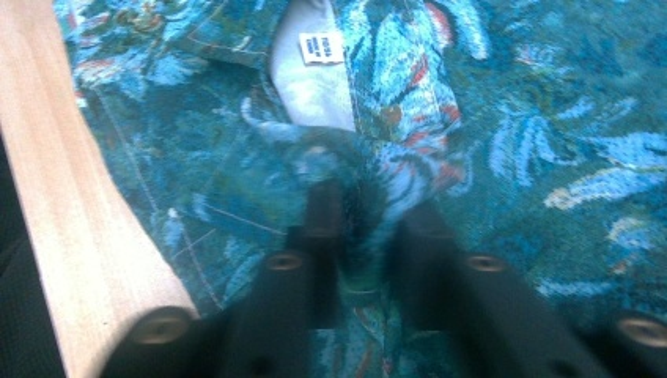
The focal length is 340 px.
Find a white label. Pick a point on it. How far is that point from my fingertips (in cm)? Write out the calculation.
Where the fingertips would meet: at (359, 208), depth ≈ 11.2 cm
White label: at (320, 43), depth ≈ 11.4 cm
Forward = object depth - fingertip depth = 11.4 - 11.2 = 0.2 cm
Right of the fingertips ≈ -1.3 cm
Down from the fingertips ≈ -5.5 cm
Distance = √(forward² + right² + down²) = √(0.2² + (-1.3)² + (-5.5)²) = 5.7 cm
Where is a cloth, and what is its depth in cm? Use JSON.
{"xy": [508, 90], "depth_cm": 10.2}
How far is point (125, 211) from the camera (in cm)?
13.2
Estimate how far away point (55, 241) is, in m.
0.132
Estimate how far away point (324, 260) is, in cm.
7.6
